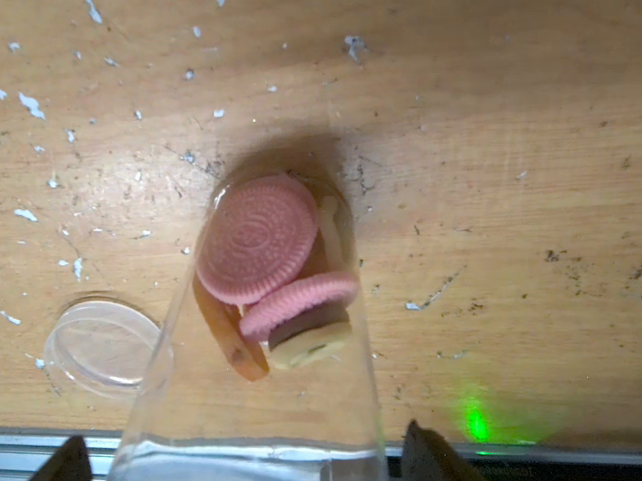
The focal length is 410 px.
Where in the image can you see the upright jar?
(259, 386)

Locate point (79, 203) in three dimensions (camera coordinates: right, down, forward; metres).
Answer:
(-0.105, -0.015, 0.161)

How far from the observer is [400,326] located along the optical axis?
20.5cm

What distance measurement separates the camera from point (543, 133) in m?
0.16

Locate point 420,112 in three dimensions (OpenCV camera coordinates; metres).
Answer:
(0.033, -0.042, 0.151)

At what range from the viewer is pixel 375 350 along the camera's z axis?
0.21 metres

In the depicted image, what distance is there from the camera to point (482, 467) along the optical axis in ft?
0.84

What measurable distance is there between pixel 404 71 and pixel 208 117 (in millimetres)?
69

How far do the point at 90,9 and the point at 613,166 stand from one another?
189mm

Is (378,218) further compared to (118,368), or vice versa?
(118,368)

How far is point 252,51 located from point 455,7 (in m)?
0.06

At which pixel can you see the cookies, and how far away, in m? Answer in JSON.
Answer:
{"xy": [255, 240], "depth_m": 0.132}

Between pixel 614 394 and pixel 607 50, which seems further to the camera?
pixel 614 394

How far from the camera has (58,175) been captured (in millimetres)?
153

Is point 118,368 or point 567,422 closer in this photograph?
point 118,368

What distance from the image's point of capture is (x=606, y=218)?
0.18 meters

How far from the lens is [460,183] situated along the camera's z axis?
0.17 m

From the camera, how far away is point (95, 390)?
226 mm

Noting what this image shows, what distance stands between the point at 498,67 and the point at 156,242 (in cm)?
14.3
